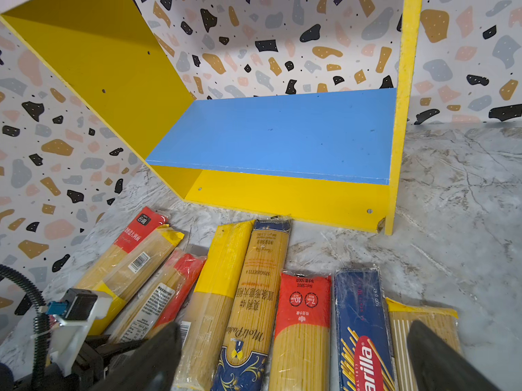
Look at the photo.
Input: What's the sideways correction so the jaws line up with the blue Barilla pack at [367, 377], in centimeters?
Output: 8.8 centimetres to the right.
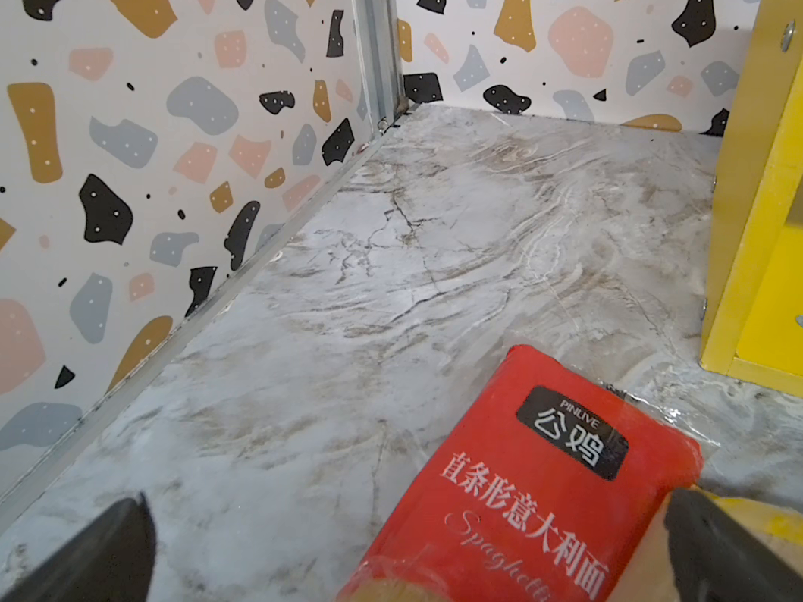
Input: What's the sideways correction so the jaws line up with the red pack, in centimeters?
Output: 3.6 centimetres to the right.
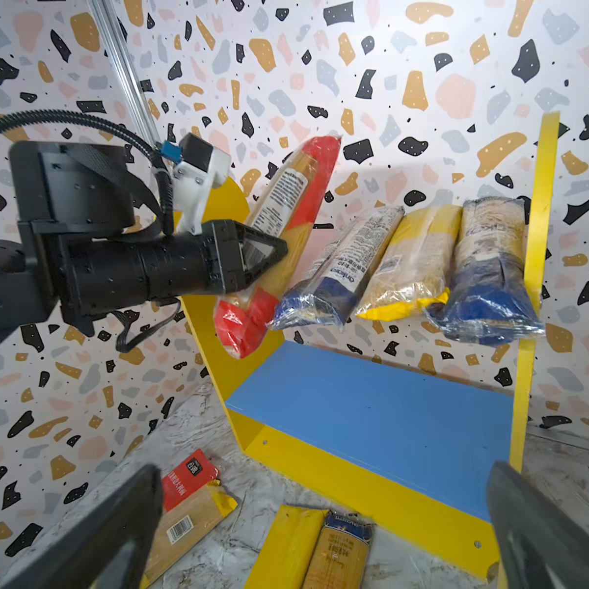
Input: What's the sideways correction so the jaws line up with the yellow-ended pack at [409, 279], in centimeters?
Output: 7.6 centimetres to the right.
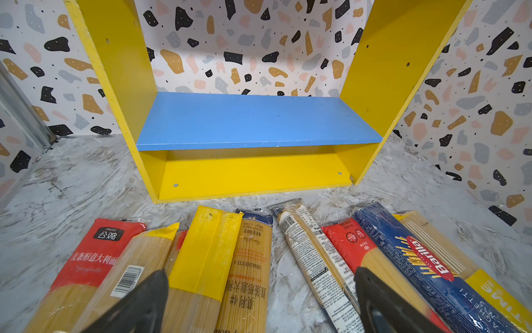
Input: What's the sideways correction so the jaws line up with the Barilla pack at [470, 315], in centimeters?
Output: 31.8 centimetres to the right.
